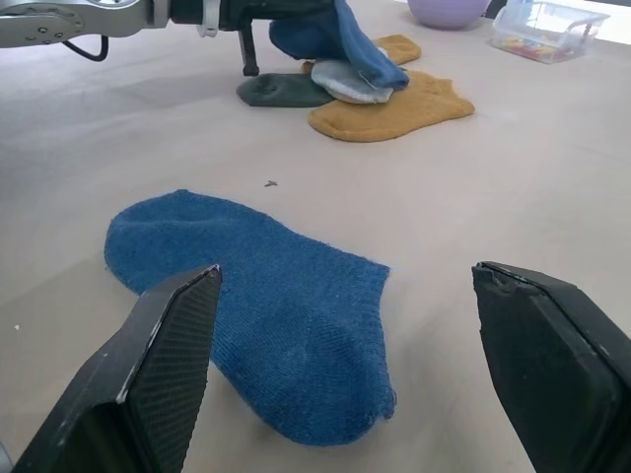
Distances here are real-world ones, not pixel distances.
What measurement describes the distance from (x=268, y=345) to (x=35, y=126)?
289mm

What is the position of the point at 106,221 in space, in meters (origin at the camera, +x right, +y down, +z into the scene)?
(-0.118, -0.010, 0.220)

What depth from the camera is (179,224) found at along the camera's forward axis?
20.4cm

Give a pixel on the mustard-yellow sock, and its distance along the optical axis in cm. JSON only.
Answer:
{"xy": [389, 106], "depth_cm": 32.7}

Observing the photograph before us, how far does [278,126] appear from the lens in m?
0.314

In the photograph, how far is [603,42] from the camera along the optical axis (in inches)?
20.30

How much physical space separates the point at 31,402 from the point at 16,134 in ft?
0.801

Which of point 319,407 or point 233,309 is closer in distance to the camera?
point 319,407

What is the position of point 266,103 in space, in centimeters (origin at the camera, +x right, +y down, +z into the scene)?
(-4.0, -11.8, 33.7)

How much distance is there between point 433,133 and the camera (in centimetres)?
31.1

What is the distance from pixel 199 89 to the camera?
1.201ft

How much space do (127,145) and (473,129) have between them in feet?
0.897

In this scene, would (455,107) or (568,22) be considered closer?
(455,107)

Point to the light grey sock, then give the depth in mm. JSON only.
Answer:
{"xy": [353, 79], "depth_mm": 331}

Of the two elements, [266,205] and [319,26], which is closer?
[266,205]

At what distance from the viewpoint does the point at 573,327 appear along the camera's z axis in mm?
66

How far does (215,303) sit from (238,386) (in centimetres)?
5.9

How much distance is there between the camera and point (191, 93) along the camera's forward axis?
1.181 feet

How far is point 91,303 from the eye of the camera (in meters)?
0.177
